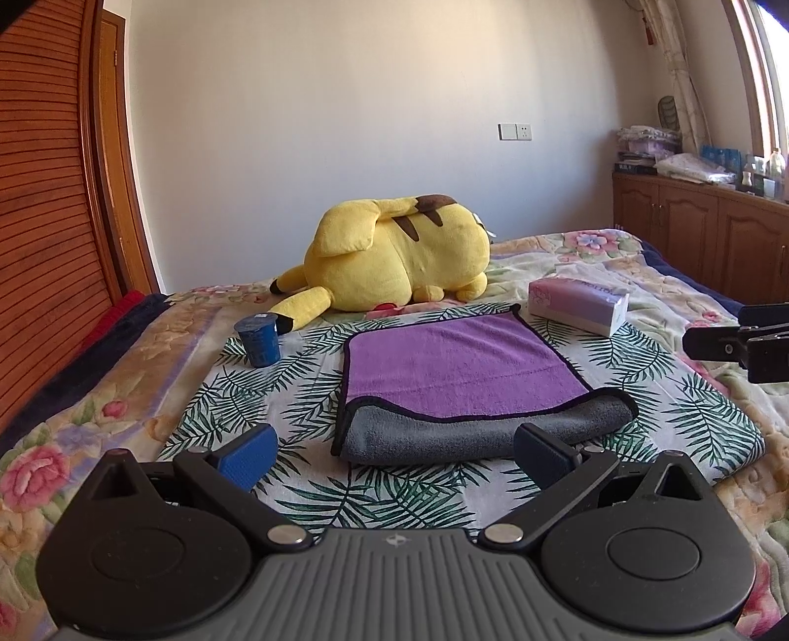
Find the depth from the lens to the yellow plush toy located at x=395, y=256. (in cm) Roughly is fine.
70 cm from the camera.

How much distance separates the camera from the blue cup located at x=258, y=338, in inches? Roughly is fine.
20 in, roughly.

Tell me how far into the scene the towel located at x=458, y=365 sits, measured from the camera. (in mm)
Somewhere near 461 mm.

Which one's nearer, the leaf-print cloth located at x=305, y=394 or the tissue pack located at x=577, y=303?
Should be the leaf-print cloth.

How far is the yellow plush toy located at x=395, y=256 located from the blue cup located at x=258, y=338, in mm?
Straight line: 323 mm.

